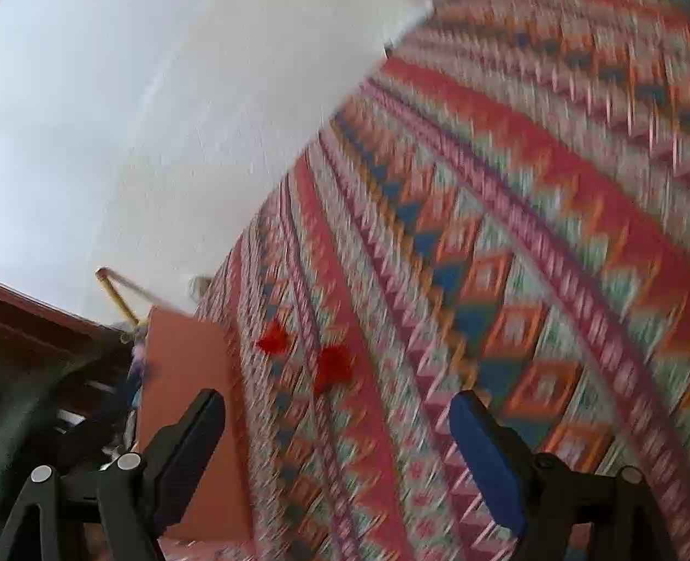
Query: For this image, is the camera closer to the spot at [332, 411] or not, when compared with the cloth at [528, 266]?
Result: no
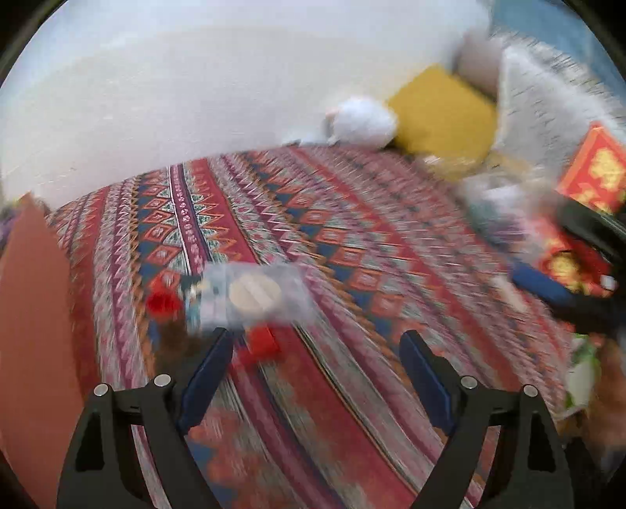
Query: For this image, is the camera closer to the spot at [348, 204] or not, when compared with the spot at [298, 244]?
Result: no
